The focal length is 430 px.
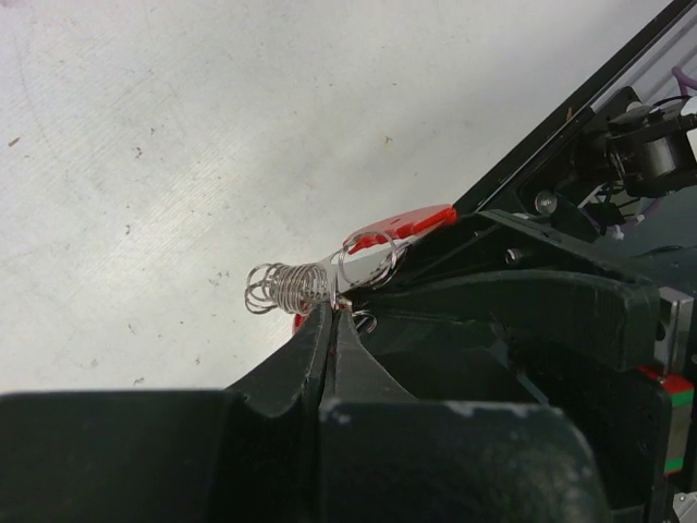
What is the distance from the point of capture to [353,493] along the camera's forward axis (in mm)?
29

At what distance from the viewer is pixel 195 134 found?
441 millimetres

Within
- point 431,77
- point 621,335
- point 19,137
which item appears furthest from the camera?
point 431,77

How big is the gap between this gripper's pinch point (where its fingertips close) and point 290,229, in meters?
0.329

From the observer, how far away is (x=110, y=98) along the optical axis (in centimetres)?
42.2

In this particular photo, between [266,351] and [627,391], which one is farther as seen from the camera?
[266,351]

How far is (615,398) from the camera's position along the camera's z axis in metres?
0.138

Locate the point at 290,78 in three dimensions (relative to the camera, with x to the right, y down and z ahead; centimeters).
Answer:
(-6.0, -19.9, 45.4)

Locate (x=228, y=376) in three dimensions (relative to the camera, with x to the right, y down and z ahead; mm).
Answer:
(-130, 121, 472)

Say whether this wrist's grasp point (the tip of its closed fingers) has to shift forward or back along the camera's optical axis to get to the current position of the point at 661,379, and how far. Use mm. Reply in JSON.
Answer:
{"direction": "back", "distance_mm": 25}

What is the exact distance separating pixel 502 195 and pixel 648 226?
218mm

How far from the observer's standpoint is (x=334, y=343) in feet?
0.351

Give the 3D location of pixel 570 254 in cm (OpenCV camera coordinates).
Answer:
(8.5, -0.5, 16.1)

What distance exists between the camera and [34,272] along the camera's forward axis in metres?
0.424

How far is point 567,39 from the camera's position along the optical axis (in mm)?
511

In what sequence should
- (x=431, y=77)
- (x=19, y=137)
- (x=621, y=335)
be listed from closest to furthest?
(x=621, y=335), (x=19, y=137), (x=431, y=77)

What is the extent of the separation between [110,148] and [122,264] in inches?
4.60

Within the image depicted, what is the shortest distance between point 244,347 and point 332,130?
257mm

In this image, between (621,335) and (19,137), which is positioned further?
(19,137)

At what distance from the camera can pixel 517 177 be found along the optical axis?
517 mm

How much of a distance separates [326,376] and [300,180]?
39.8 centimetres

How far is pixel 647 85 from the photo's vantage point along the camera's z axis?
534 millimetres

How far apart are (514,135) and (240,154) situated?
1.055ft

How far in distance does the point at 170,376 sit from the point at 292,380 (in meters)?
0.428

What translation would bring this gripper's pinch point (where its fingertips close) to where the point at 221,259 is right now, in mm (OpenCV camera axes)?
(-128, -24, 308)

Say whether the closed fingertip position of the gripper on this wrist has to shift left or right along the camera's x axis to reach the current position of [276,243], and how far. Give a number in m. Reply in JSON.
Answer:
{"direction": "left", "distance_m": 0.071}
